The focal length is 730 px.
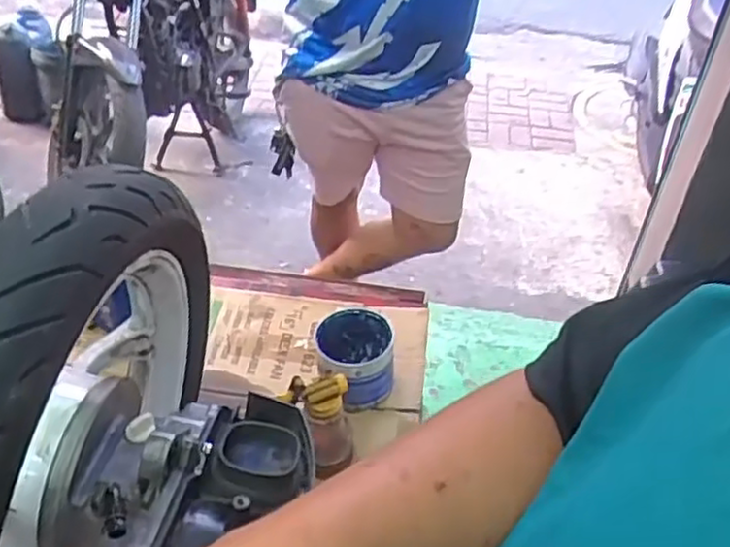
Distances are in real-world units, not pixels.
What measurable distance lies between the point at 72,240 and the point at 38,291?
0.147 ft

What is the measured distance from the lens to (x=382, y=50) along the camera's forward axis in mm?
1288

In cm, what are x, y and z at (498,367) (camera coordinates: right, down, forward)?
(36.8, 25.8, 199.9)

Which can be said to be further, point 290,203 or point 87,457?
point 290,203

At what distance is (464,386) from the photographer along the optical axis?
1931 millimetres

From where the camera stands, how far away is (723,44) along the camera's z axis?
160.8cm

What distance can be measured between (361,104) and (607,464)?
1143 millimetres

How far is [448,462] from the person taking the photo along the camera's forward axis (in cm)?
38.7

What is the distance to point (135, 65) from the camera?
2006 millimetres

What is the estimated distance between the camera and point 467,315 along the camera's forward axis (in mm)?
2179

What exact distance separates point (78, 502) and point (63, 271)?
19.2 cm

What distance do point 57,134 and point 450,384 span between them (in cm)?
133.8

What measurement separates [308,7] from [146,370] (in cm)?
81.9

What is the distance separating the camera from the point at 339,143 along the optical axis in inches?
57.73

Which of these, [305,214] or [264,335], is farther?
[305,214]

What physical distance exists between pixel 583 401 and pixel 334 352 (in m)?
0.62

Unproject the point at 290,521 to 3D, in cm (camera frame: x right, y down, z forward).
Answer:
(-3.6, 12.1, 35.4)

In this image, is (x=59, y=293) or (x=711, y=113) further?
(x=711, y=113)

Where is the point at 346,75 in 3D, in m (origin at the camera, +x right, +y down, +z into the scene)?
(-0.035, -0.364, 1.329)

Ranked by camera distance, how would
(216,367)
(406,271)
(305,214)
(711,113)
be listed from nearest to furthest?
1. (216,367)
2. (711,113)
3. (406,271)
4. (305,214)

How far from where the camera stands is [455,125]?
147.4cm

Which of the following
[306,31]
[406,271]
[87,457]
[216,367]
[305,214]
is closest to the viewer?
[87,457]

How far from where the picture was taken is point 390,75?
4.370ft
